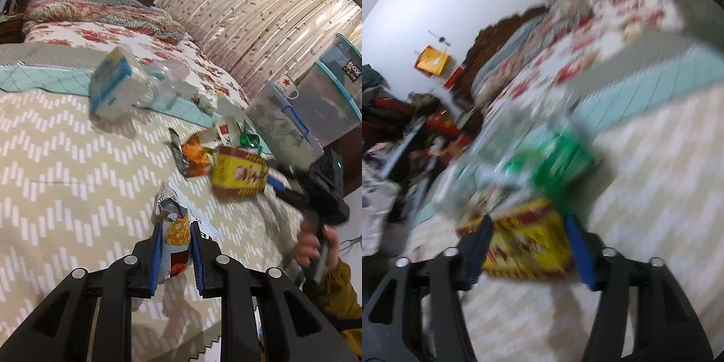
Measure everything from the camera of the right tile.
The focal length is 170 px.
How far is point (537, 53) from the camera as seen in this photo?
104.9 centimetres

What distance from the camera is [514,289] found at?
148mm

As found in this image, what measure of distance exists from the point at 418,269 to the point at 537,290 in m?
0.11

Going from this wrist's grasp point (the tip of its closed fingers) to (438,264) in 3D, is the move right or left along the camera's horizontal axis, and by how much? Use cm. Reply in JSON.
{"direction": "left", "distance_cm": 3.7}

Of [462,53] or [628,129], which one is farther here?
[462,53]

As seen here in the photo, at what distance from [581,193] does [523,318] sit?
134mm

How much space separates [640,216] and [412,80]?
261.5 cm

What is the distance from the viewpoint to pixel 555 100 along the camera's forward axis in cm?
23.9

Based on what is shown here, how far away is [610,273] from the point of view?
64 mm

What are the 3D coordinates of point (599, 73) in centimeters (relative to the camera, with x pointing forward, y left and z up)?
(26.2, -10.8, 19.7)

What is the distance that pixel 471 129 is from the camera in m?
1.78

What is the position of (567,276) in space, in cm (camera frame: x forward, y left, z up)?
(12.4, -2.1, -7.8)

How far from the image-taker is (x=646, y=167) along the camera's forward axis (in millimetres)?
128

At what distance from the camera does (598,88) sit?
23.7 centimetres

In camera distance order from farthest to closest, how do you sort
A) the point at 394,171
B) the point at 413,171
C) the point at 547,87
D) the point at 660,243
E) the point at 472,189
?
the point at 413,171 → the point at 394,171 → the point at 547,87 → the point at 472,189 → the point at 660,243

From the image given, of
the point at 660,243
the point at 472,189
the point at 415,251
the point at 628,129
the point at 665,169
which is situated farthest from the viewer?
the point at 415,251

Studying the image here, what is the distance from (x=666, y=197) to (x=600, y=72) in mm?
262

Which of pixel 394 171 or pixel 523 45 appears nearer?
pixel 394 171

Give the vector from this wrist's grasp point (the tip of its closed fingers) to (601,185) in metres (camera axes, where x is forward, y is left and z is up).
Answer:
(0.022, -0.063, 0.031)

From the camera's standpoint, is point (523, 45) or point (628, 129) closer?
point (628, 129)

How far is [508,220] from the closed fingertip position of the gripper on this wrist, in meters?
0.02

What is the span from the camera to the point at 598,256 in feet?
0.25

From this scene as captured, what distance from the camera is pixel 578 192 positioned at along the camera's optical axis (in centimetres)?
16.3

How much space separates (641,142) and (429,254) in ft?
1.52

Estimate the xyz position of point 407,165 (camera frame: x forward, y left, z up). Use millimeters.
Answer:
(1252, 1263, 148)

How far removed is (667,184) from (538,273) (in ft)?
0.41

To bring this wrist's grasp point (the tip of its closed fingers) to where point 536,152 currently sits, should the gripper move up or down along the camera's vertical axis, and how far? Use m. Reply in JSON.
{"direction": "up", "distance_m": 0.061}
